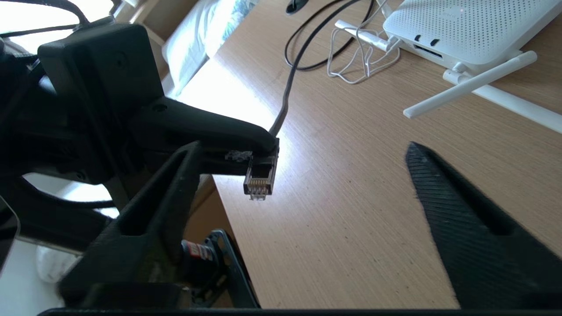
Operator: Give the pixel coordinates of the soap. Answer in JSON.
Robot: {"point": null}
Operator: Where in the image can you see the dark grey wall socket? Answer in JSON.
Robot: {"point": null}
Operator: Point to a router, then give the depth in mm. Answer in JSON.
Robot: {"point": [473, 26], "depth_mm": 342}
